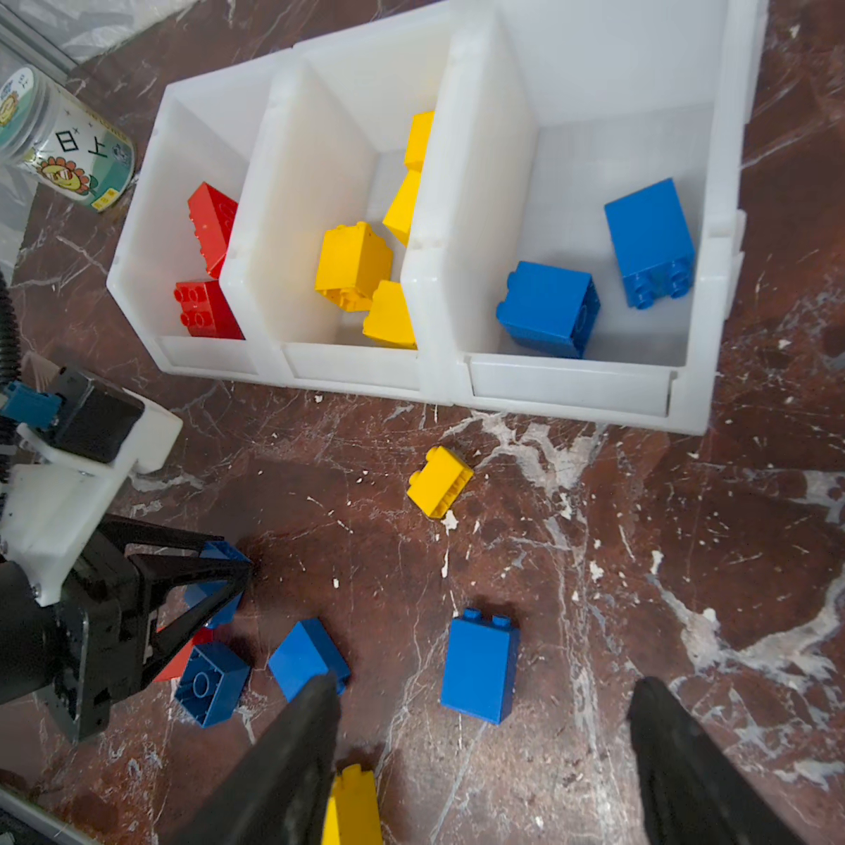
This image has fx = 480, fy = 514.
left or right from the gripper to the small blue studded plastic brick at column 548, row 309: right
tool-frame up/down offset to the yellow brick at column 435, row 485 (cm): down by 5.6
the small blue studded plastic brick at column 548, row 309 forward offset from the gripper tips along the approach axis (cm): 16.6
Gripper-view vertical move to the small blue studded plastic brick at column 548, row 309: up
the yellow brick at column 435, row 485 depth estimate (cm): 25.7
